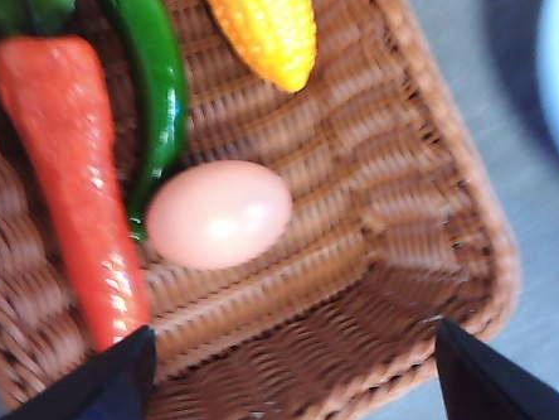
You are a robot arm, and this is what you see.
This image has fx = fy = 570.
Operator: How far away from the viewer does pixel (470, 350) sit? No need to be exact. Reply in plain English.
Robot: The camera is separated from pixel (470, 350) by 11 centimeters.
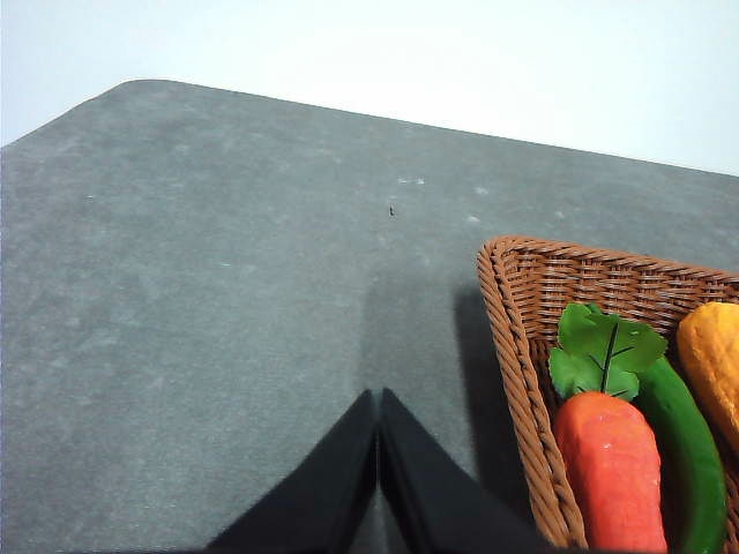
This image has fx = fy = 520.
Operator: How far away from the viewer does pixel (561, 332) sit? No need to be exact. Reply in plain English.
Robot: The camera is separated from pixel (561, 332) by 26 centimeters.
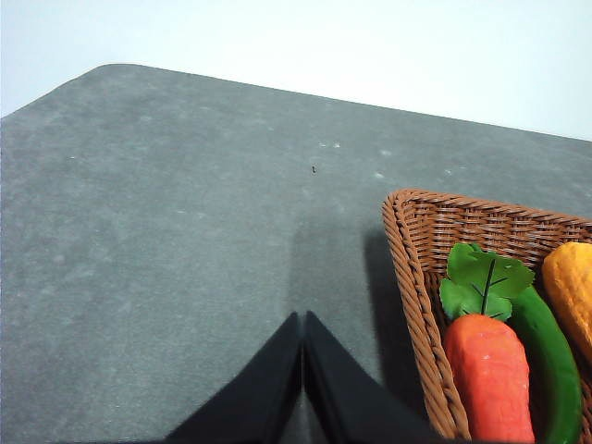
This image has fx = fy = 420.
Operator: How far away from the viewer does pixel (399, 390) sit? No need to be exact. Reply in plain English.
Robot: The camera is separated from pixel (399, 390) by 25 centimeters.
